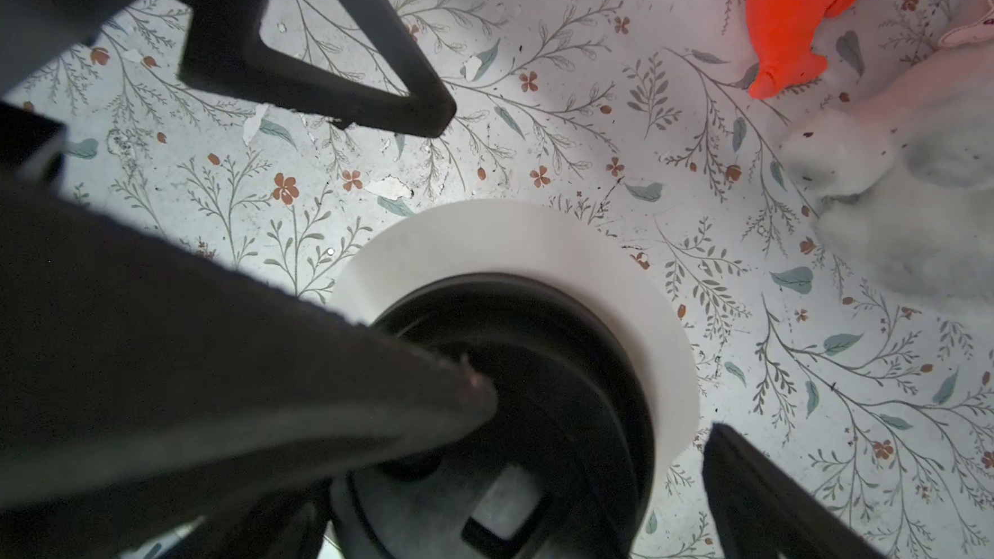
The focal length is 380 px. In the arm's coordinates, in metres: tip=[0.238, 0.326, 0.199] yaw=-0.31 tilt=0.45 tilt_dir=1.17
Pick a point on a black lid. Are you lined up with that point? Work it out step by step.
Black lid: pixel (479, 517)
Going straight down, the gripper lands at: (525, 448)
Offset right in the picture ≈ -0.010 m
Offset up in the picture ≈ -0.007 m
Picture right, in the arm's axes = (cos(yaw), sin(yaw)) = (cos(-0.31), sin(-0.31)) = (0.952, -0.305)
Picture up, in the arm's axes = (-sin(yaw), cos(yaw)) = (0.305, 0.952)
Move = offset right × picture right + offset up × picture up = -0.010 × (0.952, -0.305) + (-0.007) × (0.305, 0.952) = (-0.012, -0.004) m
Target = tip + move = (0.238, 0.326) + (-0.012, -0.004) = (0.226, 0.322) m
Length of the move = √((-0.012)² + (-0.004)²) = 0.013 m
Lined up (within 0.02 m)? 0.013 < 0.02, so yes
